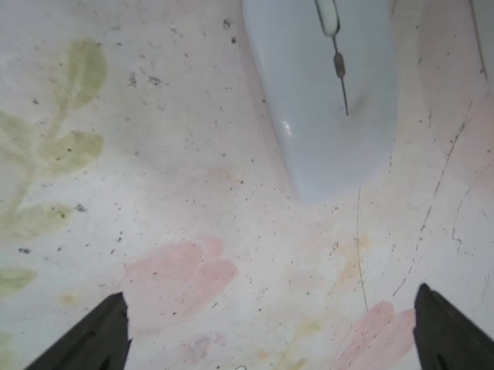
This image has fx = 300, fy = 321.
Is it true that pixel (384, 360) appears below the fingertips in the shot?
Yes.
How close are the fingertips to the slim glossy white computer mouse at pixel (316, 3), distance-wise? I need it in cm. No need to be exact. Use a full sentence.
The slim glossy white computer mouse at pixel (316, 3) is located 10 centimetres from the end effector's fingertips.
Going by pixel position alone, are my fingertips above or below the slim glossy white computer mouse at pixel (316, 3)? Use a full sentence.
The fingertips appear below the slim glossy white computer mouse at pixel (316, 3) in the picture.
